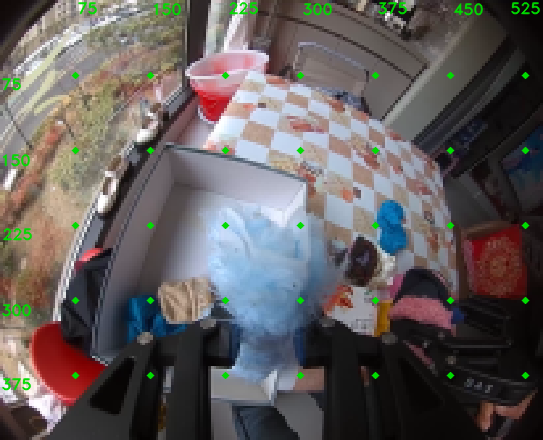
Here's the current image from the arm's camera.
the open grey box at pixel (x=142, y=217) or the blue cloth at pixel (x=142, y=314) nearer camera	The blue cloth
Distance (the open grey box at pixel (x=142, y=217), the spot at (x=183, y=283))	101 millimeters
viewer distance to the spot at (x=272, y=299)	76 millimeters
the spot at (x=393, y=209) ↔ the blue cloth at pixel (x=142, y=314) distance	480 millimeters
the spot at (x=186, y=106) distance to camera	923 millimeters
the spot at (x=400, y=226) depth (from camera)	381 millimeters
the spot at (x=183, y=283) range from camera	243 millimeters
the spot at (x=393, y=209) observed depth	385 millimeters
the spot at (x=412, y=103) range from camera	973 millimeters
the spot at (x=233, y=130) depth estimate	399 millimeters
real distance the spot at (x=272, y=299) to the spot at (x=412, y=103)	1622 millimeters
